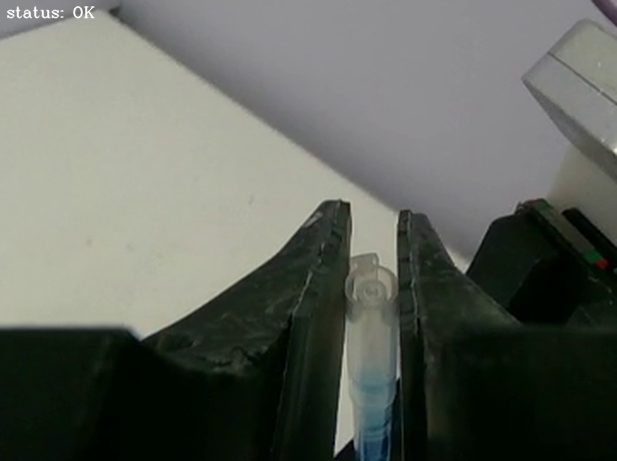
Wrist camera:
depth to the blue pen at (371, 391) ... 15.3cm
